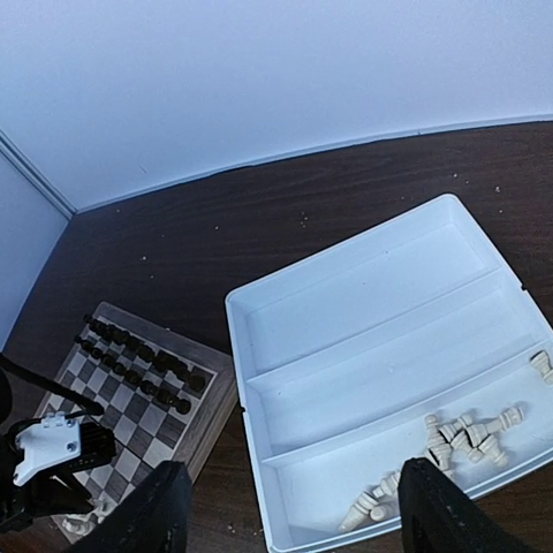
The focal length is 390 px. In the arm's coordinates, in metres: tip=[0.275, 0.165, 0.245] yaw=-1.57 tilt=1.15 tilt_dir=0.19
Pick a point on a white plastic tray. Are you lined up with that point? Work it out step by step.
White plastic tray: at (409, 322)
Going straight down, the gripper lands at: (411, 517)
Gap right in the picture ~ 0.025 m
Gap up in the picture ~ 0.169 m
Picture right, in the arm's axes = (cos(yaw), sin(yaw)) = (cos(-1.57), sin(-1.57)) = (0.001, -1.000)
Picture up, in the arm's axes = (-sin(yaw), cos(yaw)) = (1.000, 0.001)
Move = gap right * picture right + gap up * picture up = 0.025 * (0.001, -1.000) + 0.169 * (1.000, 0.001) = (0.169, -0.025) m
New position = tip + move = (0.275, 0.165) + (0.169, -0.025) = (0.444, 0.140) m
Distance to move = sqrt(0.169**2 + (-0.025)**2) = 0.171 m
Lined up (within 0.02 m)? 0.171 >= 0.02, so no
